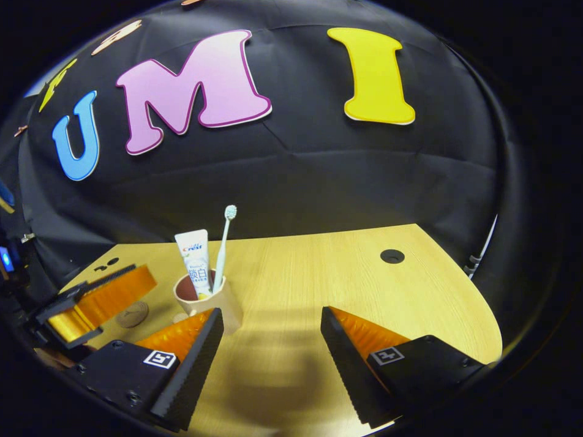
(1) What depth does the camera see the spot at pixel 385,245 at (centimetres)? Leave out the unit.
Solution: 41.0
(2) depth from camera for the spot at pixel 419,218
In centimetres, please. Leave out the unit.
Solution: 47.3
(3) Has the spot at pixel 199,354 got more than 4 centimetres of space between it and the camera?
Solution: Yes.
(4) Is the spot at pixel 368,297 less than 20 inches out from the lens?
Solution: Yes.
